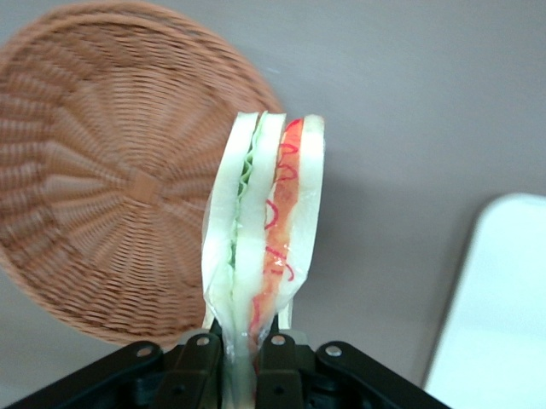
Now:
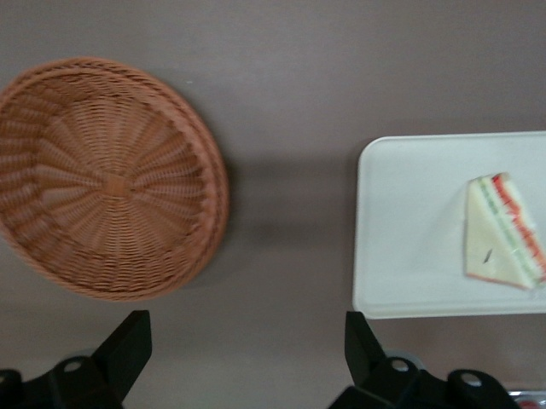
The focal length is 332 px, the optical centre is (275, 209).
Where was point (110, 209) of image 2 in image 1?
[129, 216]
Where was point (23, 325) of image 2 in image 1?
out of view
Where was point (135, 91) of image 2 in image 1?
[201, 66]
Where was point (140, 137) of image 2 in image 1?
[191, 131]
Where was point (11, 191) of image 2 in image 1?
[5, 168]
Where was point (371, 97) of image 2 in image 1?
[518, 139]
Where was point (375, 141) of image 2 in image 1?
[508, 198]
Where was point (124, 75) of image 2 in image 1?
[194, 38]
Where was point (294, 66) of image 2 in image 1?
[422, 77]
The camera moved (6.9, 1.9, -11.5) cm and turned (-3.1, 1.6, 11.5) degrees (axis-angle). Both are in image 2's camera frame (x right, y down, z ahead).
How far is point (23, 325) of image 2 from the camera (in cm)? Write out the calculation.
In image 1: out of view, so can't triangulate
Depth by eye ≈ 50.8 cm
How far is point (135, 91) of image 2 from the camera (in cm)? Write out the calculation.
In image 1: (201, 66)
Lens distortion: small
With the camera's turn undone = (201, 66) rotated by (3.1, -1.6, -11.5) degrees = (160, 62)
Disparity in y = 62 - 91 = -29 px
Pixels from centre = 62 - 209 = -147 px
Depth = (focal length × move down - pixels from centre × move ahead) / disparity = (332 × 1.9 - (-147) × (-11.5)) / (-29) = (630.8 - 1690.5) / (-29) = -1059.7 / (-29) = 36.5 cm
